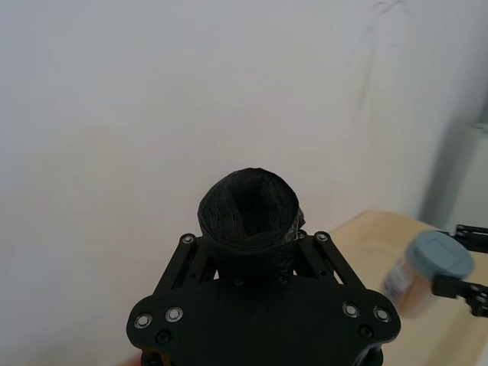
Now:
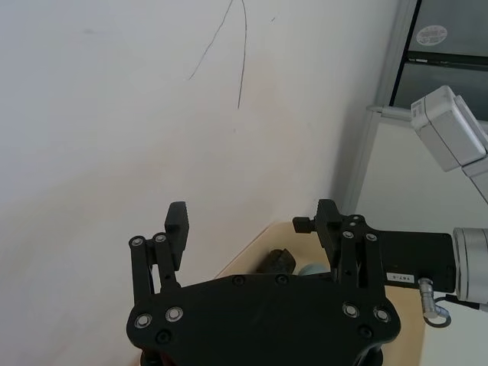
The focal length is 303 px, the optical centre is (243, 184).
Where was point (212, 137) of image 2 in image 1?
[335, 127]
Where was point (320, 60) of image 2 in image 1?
[422, 76]
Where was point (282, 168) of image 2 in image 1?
[381, 165]
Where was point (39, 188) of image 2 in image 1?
[251, 138]
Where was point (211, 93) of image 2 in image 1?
[339, 96]
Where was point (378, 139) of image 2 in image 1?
[479, 154]
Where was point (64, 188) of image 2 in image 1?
[260, 142]
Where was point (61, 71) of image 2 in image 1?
[273, 76]
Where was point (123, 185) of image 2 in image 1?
[284, 148]
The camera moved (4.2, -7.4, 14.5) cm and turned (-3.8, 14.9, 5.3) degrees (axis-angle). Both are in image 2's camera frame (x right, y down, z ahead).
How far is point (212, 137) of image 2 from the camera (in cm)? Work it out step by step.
Match in image 1: (335, 127)
Lens distortion: small
Corrected for the turn = (335, 127) rotated by (3.8, -14.9, -5.3) degrees = (248, 104)
Shift in x = 248 - 212 = 36 px
Pixels from centre = 248 - 243 = 5 px
Depth = (focal length × move right - pixels from centre × move ahead) / shift = (303 × 4.2 - 5 × 14.5) / 36 = (1272.6 - 72.5) / 36 = 1200.1 / 36 = 33.3 cm
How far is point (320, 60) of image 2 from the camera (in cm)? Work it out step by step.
Match in image 1: (422, 76)
Lens distortion: small
Corrected for the turn = (422, 76) rotated by (3.8, -14.9, -5.3) degrees = (321, 54)
Shift in y = 54 - 60 = -6 px, too small to triangulate
Depth by eye ≈ 50.2 cm
